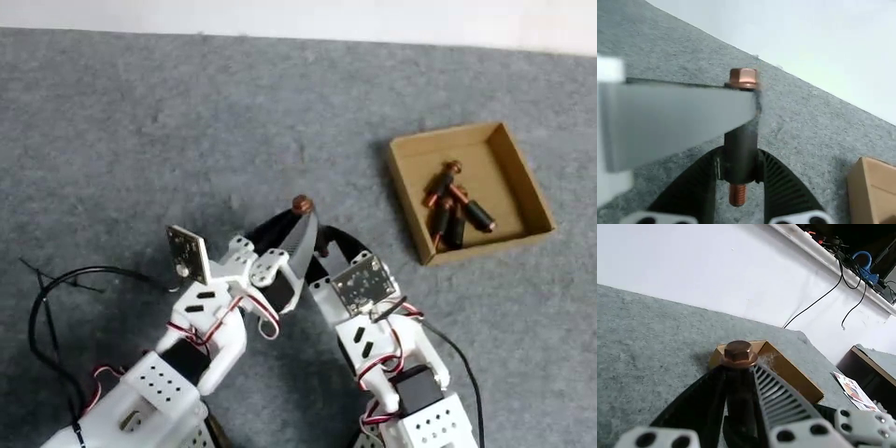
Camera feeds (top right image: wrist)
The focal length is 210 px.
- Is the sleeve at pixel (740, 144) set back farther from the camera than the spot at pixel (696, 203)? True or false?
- true
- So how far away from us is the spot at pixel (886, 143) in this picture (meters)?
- 0.359 meters
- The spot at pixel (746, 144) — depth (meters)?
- 0.113 meters
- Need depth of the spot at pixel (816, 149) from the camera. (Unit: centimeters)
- 30.3 centimeters
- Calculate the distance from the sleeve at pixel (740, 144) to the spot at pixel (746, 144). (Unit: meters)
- 0.003 meters
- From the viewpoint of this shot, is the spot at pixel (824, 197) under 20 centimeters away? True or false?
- false
